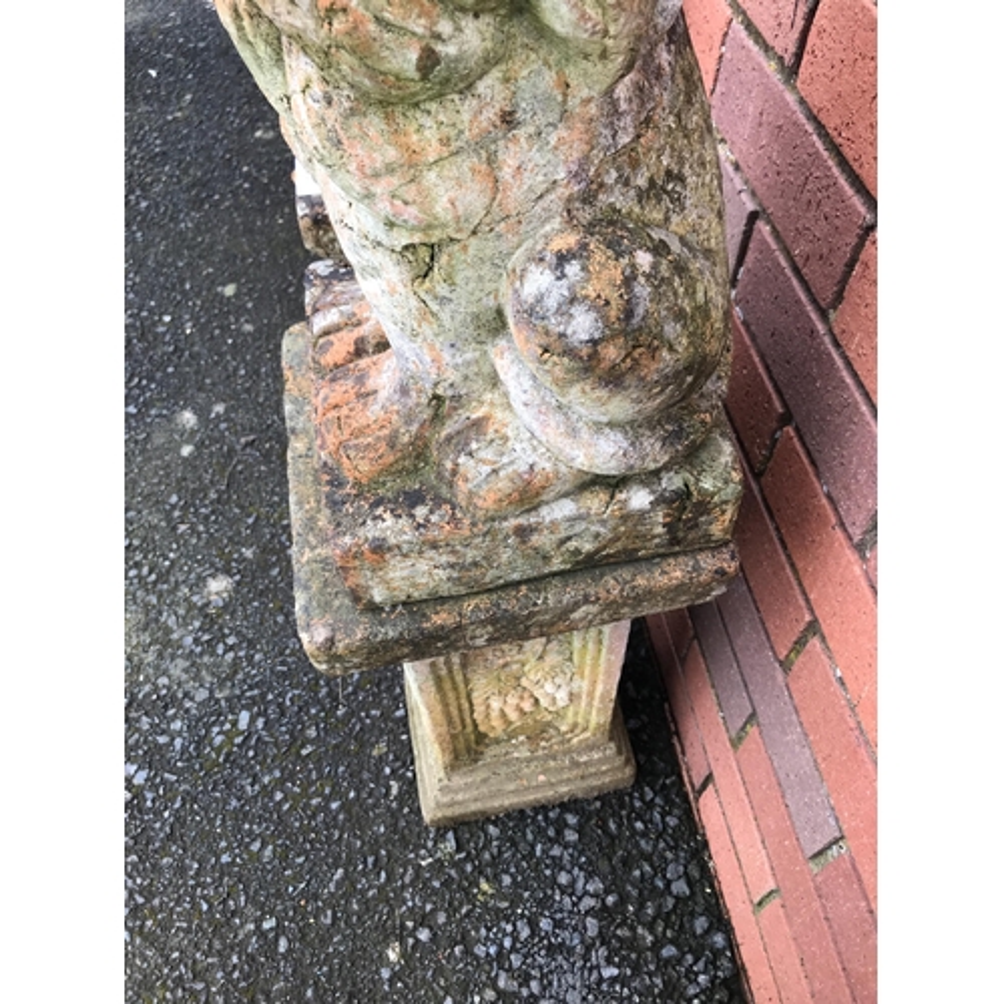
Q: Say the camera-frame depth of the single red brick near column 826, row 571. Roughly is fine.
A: 0.77 meters.
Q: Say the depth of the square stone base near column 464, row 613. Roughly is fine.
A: 0.75 meters.
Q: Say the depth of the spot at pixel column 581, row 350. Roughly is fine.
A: 0.63 meters.
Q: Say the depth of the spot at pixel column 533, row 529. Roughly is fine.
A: 0.72 meters.
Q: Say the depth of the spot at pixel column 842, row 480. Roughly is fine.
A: 0.74 meters.
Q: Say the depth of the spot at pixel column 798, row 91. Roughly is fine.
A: 0.75 meters.
